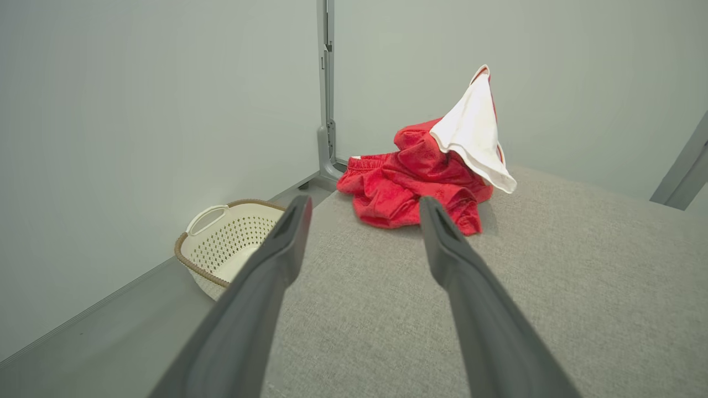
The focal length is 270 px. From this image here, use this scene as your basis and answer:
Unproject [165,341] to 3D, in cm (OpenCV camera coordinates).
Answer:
(-37.6, 30.3, 52.4)

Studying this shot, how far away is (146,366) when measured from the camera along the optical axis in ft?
1.585

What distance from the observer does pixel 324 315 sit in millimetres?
232

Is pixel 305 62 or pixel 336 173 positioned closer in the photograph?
pixel 305 62

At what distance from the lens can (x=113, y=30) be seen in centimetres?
40.3

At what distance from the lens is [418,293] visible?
24.4 centimetres

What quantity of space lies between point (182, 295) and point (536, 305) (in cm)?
68.9

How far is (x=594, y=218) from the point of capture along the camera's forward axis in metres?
0.331

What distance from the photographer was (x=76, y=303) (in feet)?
1.545

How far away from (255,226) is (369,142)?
1.620 feet

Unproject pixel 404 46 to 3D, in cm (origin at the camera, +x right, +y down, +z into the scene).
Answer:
(14.7, -41.7, 77.8)

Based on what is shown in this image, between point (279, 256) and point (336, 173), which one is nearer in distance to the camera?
point (279, 256)

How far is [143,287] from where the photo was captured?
2.042 ft

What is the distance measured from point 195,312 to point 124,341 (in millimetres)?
135

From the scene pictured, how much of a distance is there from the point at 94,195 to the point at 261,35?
18.78 inches

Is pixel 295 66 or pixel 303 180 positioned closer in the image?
pixel 295 66

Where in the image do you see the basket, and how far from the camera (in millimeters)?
(226, 243), 706 millimeters

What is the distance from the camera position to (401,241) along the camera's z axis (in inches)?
11.70
